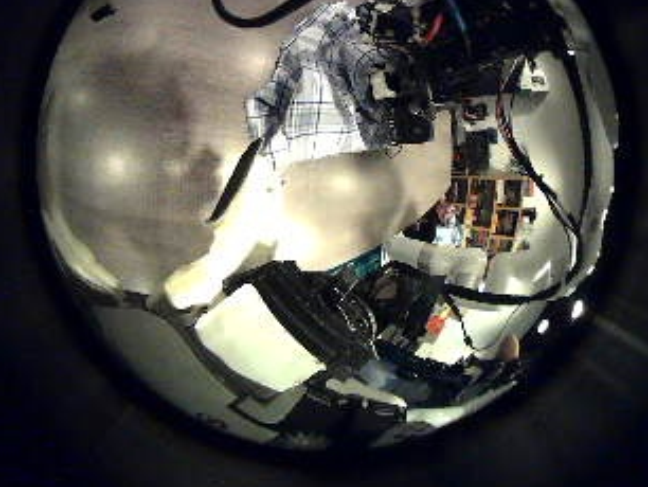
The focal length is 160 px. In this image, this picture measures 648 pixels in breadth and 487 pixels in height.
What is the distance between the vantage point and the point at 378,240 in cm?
35.6

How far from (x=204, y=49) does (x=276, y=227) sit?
8.88 inches

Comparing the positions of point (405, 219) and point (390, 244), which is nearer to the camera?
point (405, 219)

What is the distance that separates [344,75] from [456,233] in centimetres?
186.3

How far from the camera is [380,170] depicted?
0.283 metres

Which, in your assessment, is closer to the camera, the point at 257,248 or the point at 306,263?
the point at 257,248

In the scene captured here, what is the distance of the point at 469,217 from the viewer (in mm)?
1728

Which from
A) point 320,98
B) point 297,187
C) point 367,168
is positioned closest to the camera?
point 320,98

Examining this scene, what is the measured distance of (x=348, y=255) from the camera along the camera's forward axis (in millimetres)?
307

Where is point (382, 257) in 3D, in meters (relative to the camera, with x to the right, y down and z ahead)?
(0.193, 0.056, 0.559)

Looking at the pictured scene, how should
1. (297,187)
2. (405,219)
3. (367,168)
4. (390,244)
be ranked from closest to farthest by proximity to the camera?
(297,187)
(367,168)
(405,219)
(390,244)

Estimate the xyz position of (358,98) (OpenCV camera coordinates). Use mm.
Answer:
(51, -192, 154)

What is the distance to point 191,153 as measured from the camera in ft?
0.361

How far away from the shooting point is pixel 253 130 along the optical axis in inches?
5.04

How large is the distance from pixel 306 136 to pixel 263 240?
0.132 metres

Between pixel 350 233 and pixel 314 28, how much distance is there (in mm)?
338

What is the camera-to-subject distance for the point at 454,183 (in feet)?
5.905

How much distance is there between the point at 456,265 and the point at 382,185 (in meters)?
0.326

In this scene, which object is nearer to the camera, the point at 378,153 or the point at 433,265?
the point at 378,153

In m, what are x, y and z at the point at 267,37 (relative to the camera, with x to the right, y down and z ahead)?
(-0.077, -0.226, 0.072)

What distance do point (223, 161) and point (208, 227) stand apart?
7.1 centimetres

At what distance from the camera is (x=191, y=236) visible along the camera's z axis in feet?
0.480

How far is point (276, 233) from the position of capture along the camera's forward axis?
0.204m
